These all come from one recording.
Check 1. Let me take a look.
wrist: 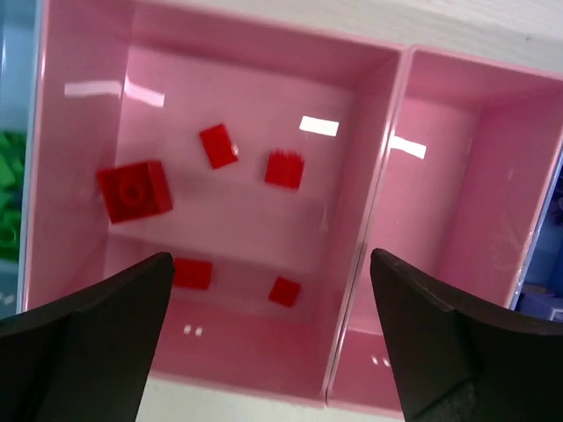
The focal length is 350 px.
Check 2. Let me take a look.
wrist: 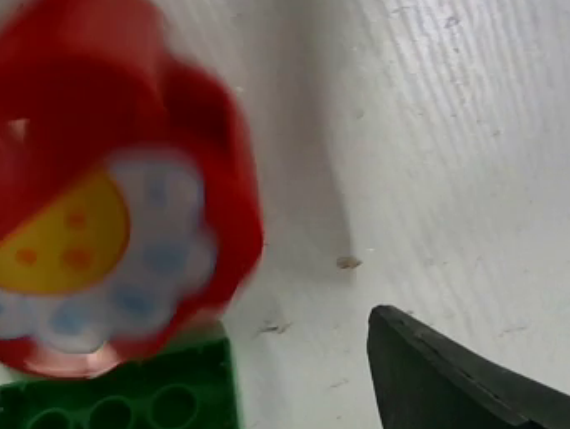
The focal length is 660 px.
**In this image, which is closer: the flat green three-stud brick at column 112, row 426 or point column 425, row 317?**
The flat green three-stud brick at column 112, row 426.

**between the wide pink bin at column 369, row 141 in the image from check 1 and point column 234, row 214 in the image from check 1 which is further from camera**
Point column 234, row 214 in the image from check 1.

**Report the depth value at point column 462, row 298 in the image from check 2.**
17.3 cm.

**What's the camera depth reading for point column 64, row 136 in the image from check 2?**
9.1 cm.

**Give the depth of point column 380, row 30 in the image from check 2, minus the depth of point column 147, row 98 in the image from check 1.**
-8.0 cm.

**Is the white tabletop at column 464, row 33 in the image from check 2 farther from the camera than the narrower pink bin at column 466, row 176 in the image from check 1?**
Nope.

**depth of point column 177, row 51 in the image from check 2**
12.6 cm.

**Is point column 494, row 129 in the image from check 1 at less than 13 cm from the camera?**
Nope.

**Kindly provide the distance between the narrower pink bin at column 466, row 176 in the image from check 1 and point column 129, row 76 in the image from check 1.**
21.3 cm.

